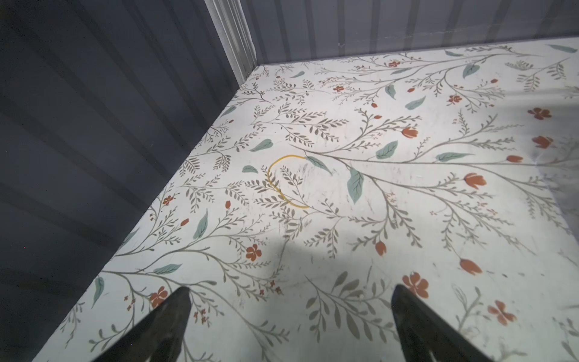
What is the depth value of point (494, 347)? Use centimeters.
11.6 cm
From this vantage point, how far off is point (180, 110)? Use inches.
13.3 in
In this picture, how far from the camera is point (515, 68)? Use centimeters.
24.2 cm
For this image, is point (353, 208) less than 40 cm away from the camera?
yes
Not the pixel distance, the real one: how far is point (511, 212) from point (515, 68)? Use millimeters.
200 mm
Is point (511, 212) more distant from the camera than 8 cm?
yes
